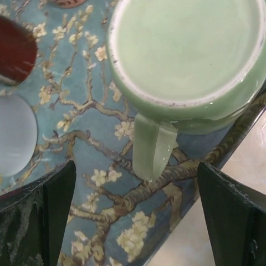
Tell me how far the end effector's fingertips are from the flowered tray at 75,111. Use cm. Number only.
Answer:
10.8
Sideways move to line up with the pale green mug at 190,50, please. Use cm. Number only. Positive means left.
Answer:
-2.6
